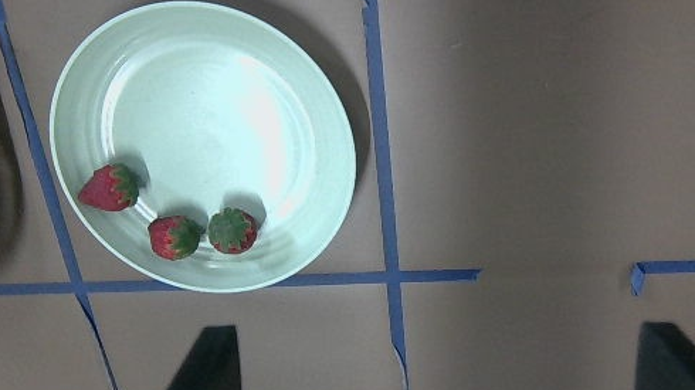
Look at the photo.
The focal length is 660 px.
> Tell me which is smaller in real life, the red strawberry @ (111, 192) or the plate @ (189, 92).
1: the plate
2: the red strawberry
2: the red strawberry
> Relative to where the plate @ (189, 92) is in the frame, is the red strawberry @ (111, 192) up or down?
1: down
2: up
1: down
> If we moved the plate @ (189, 92) instead of the camera, which way sideways would it need to go to be horizontally centred in the photo?
1: left
2: right
2: right
